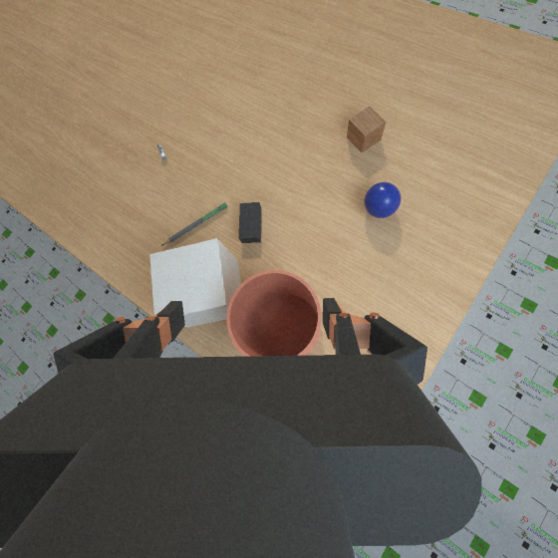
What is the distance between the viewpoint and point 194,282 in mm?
296

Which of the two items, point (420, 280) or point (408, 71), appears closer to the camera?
point (420, 280)

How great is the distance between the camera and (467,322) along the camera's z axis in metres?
1.167

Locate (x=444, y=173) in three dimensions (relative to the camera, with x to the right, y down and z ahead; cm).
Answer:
(21.4, -13.6, 36.9)

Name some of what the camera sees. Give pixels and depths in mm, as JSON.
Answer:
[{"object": "pencil", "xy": [195, 223], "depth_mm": 395}, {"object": "block", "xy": [250, 222], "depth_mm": 372}, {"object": "box", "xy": [195, 280], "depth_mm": 296}, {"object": "bolt", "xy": [162, 153], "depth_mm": 430}, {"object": "cube", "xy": [366, 129], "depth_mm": 364}, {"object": "ball", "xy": [382, 199], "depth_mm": 330}]

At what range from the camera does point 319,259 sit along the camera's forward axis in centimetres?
36.5

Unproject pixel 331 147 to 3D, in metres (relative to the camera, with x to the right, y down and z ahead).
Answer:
(0.074, -0.184, 0.402)

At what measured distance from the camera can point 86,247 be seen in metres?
0.419

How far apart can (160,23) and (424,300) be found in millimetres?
642

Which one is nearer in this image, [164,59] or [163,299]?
[163,299]

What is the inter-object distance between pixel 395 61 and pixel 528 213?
122.2cm

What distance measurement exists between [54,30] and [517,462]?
1789 mm

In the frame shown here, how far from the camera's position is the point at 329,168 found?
0.394 m

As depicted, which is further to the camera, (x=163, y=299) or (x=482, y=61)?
(x=482, y=61)

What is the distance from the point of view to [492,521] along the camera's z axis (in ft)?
3.282

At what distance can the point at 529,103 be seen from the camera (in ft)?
1.235

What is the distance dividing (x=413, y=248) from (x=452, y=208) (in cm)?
7.3

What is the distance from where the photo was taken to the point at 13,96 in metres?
0.521
